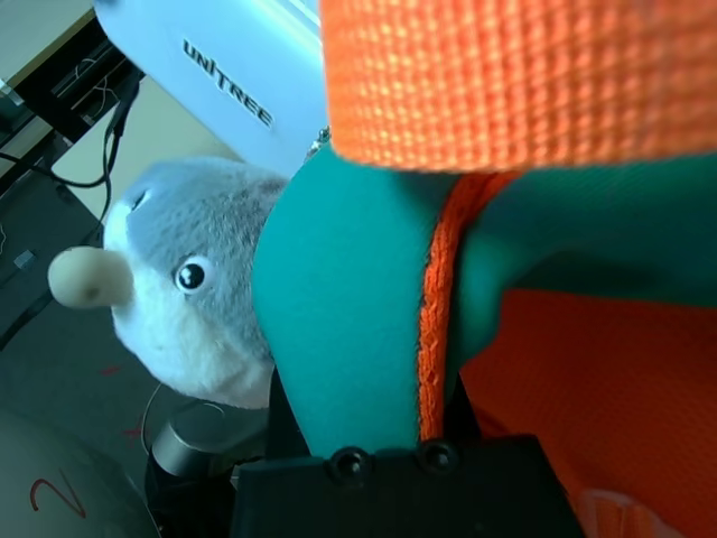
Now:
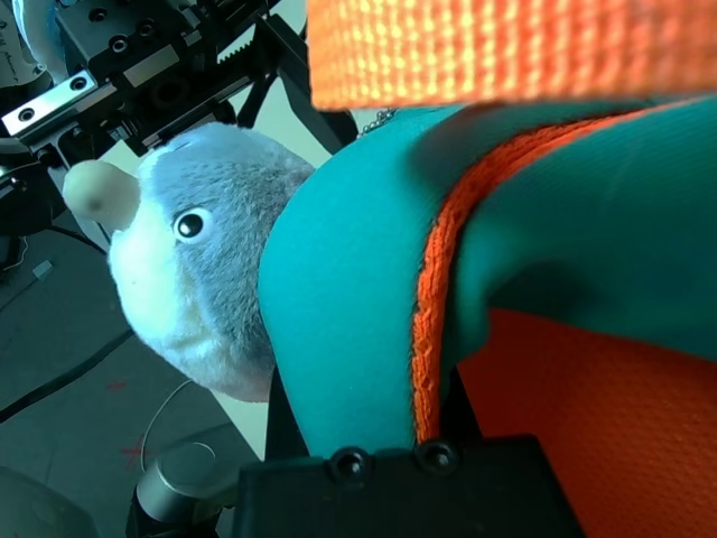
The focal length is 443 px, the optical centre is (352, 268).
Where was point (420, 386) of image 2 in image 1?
moved
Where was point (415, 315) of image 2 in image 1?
moved
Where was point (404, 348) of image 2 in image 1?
moved
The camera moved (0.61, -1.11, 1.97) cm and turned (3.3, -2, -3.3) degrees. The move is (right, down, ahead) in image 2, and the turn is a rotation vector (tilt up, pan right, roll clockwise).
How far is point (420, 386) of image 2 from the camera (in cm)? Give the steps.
In image 1: it moved, so can't triangulate
Depth ≈ 7.5 cm
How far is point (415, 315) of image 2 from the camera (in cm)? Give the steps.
In image 1: it moved, so can't triangulate
Depth ≈ 7.5 cm
